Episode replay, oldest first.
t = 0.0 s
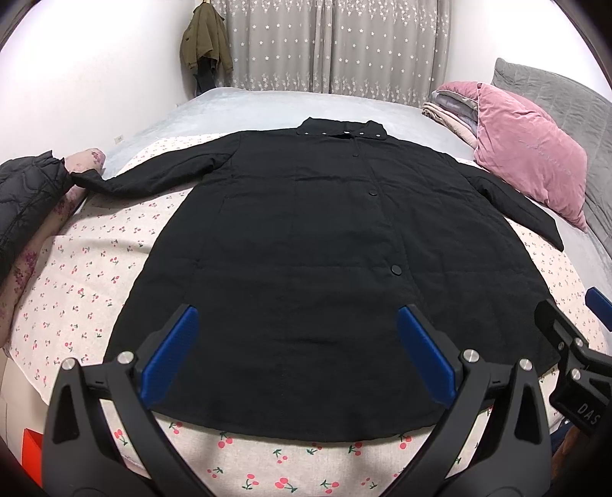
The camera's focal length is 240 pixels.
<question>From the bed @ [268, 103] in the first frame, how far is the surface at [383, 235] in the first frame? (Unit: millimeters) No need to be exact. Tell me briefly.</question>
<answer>I'd say 973 millimetres.</answer>
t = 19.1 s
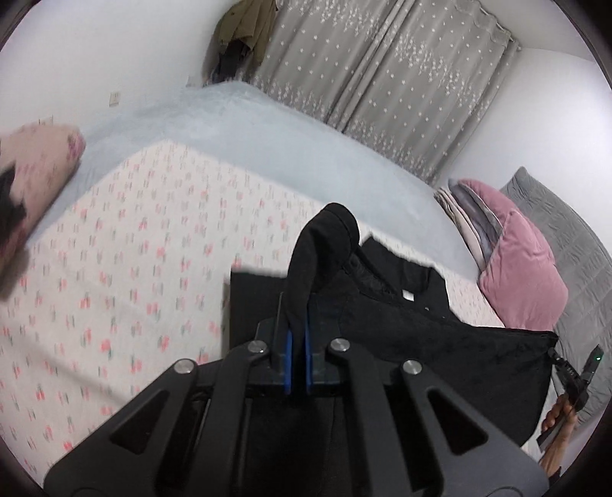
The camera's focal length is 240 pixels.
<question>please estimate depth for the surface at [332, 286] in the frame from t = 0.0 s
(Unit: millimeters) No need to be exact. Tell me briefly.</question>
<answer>Looks like 227 millimetres.</answer>
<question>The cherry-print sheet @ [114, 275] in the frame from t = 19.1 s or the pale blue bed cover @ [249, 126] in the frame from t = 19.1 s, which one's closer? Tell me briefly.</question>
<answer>The closer one is the cherry-print sheet.</answer>
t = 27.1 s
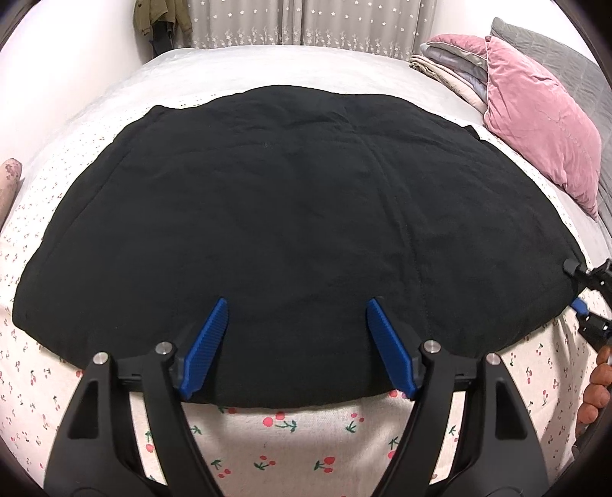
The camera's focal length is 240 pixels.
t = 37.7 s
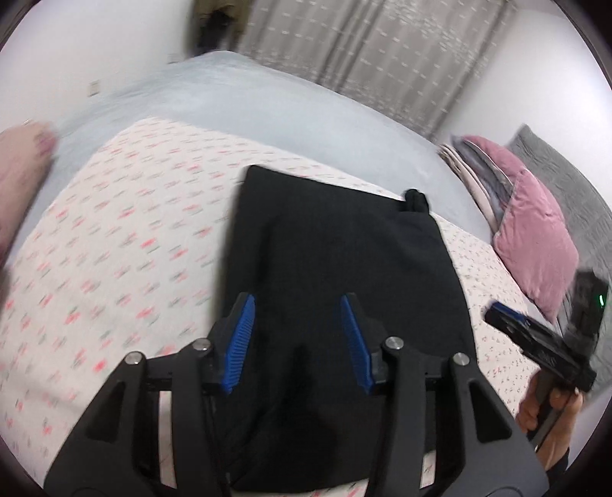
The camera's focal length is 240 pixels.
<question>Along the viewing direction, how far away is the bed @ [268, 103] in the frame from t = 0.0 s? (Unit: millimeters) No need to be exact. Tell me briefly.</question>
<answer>Around 963 millimetres.</answer>
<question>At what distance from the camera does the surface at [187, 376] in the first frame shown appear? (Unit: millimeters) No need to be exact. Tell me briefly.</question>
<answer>The surface at [187, 376] in the first frame shown sits about 160 millimetres away.</answer>
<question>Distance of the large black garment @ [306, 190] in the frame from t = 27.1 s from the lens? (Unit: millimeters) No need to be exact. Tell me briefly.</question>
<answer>It's 165 millimetres away.</answer>
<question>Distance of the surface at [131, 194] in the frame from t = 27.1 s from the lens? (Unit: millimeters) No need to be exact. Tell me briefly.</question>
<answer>Looks like 159 millimetres.</answer>
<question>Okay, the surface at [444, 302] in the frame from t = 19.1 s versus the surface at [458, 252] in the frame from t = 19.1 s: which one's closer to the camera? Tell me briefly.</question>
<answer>Pretty sure it's the surface at [444, 302] in the frame from t = 19.1 s.</answer>
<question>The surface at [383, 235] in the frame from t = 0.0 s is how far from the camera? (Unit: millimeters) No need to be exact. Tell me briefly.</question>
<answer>The surface at [383, 235] in the frame from t = 0.0 s sits about 270 millimetres away.</answer>
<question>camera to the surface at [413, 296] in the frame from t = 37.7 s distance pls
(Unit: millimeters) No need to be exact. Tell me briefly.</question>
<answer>About 244 millimetres from the camera.</answer>
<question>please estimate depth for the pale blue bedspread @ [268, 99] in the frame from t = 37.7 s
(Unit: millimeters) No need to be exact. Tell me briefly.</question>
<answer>Its depth is about 642 millimetres.</answer>
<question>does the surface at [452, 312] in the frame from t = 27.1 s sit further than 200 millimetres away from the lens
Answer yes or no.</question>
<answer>no</answer>
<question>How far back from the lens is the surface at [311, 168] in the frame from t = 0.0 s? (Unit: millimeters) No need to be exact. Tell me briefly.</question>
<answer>386 millimetres, roughly.</answer>
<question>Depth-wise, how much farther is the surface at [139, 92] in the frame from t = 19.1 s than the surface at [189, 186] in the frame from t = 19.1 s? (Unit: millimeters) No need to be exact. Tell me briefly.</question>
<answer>Close to 639 millimetres.</answer>
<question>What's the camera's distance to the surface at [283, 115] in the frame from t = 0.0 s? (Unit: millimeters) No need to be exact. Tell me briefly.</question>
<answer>785 millimetres, roughly.</answer>
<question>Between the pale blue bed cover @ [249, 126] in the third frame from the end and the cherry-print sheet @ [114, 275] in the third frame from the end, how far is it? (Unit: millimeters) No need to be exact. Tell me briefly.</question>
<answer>approx 676 millimetres</answer>
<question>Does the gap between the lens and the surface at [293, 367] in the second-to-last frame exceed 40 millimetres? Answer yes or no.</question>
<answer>yes</answer>
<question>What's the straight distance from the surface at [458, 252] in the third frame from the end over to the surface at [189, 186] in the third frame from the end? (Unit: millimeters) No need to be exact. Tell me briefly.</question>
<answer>roughly 939 millimetres</answer>
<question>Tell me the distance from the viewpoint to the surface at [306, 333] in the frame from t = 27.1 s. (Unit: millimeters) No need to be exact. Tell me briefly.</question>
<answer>The surface at [306, 333] in the frame from t = 27.1 s sits about 109 millimetres away.</answer>
